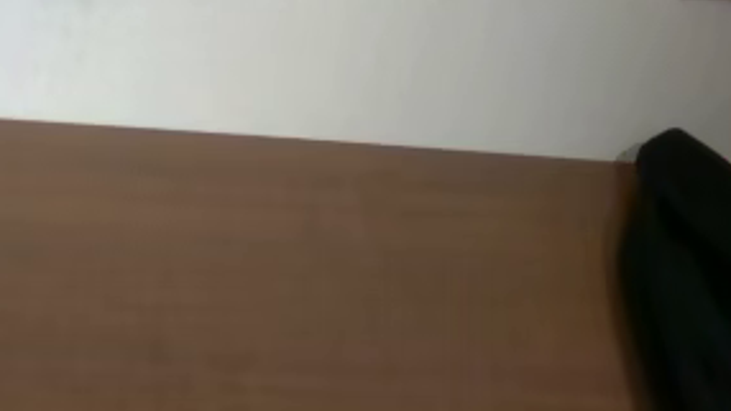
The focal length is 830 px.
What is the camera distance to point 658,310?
45.8 cm

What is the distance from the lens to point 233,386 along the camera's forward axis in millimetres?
373

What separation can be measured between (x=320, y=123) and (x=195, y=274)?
8.49 inches

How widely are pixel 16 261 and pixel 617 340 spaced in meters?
0.321

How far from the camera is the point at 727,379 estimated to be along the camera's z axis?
0.417 meters

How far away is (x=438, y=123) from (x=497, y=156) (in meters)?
0.051

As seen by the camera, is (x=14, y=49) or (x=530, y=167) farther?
(x=530, y=167)

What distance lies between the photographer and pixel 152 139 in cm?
59.4

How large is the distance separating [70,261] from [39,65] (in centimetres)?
20.3

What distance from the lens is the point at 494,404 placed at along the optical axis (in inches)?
15.68

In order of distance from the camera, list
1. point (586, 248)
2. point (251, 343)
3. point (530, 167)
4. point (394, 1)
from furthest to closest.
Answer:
1. point (530, 167)
2. point (394, 1)
3. point (586, 248)
4. point (251, 343)

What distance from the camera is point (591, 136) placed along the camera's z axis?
0.675m

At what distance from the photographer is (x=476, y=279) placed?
0.495m

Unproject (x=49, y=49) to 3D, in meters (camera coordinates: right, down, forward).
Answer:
(-0.226, -0.113, 0.567)

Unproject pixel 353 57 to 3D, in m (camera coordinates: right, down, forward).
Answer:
(-0.011, -0.106, 0.611)

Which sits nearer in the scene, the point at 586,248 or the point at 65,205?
the point at 65,205

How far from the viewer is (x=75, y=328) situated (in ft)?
1.273

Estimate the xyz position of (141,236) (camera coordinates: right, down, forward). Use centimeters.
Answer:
(-13.2, 1.8, 47.5)

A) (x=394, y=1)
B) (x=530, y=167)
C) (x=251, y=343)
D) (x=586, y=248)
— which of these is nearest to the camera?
(x=251, y=343)

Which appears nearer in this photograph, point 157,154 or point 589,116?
point 157,154

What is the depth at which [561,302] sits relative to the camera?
19.20 inches

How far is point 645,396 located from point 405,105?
287 mm

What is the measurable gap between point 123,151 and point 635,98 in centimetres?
37.8
